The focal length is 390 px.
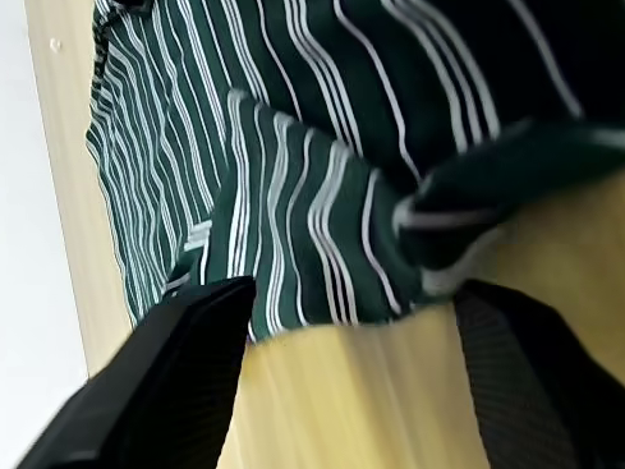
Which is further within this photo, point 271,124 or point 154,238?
point 154,238

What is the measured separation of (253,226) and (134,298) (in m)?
0.227

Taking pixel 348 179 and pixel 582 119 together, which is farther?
pixel 348 179

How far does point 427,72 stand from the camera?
9.4 centimetres

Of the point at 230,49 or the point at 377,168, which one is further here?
the point at 230,49

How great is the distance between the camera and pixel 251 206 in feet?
0.541

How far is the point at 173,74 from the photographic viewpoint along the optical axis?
0.228m

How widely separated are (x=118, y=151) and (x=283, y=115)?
247 mm

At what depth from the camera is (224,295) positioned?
82 millimetres

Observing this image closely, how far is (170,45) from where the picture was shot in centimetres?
22.7

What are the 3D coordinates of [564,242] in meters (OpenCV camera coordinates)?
(0.053, 0.002, 0.077)

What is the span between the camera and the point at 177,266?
9.54 inches

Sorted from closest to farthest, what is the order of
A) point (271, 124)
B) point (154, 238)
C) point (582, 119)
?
point (582, 119) → point (271, 124) → point (154, 238)

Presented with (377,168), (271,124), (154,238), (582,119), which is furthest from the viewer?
(154,238)

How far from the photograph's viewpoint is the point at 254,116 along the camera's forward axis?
0.160m

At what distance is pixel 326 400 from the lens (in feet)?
0.465

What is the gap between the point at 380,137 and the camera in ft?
0.349

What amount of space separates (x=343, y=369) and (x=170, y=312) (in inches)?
3.07

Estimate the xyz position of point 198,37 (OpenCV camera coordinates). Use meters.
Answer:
(-0.055, -0.095, 0.197)

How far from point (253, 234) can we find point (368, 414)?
84mm

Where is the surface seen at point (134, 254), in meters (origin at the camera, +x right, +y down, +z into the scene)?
(-0.147, 0.017, 0.333)

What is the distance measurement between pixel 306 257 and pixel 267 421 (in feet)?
0.294

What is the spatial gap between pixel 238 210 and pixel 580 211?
0.133 metres
